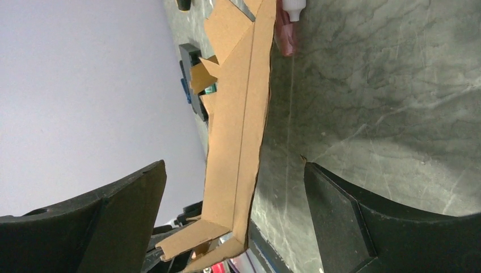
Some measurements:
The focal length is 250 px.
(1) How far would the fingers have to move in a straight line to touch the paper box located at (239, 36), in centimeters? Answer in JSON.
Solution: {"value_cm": 14.1}
